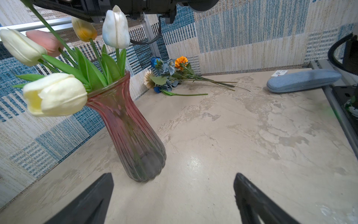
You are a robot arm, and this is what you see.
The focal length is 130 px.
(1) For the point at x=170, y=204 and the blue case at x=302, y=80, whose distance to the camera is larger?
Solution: The blue case at x=302, y=80.
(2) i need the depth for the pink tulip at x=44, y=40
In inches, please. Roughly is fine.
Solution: 7in.
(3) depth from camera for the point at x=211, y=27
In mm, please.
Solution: 592mm.
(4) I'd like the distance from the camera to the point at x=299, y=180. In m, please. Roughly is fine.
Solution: 0.21m.
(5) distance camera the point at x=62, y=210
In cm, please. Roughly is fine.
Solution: 6cm.
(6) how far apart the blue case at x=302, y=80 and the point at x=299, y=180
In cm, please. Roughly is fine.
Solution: 29cm.
